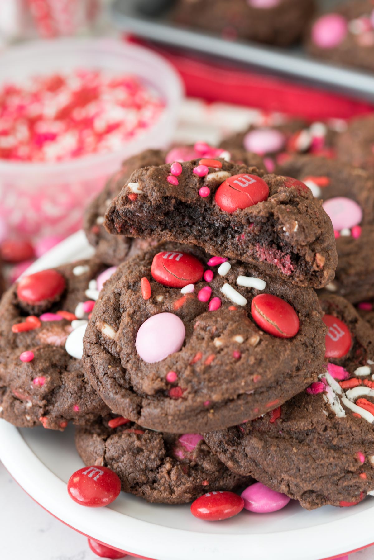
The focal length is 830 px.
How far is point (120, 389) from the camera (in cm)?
21.0
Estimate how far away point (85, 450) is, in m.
0.23
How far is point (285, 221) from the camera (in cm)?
20.4
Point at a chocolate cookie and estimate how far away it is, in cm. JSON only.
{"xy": [200, 341], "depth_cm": 20.9}
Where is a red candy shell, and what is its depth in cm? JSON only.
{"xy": [241, 192], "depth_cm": 21.1}
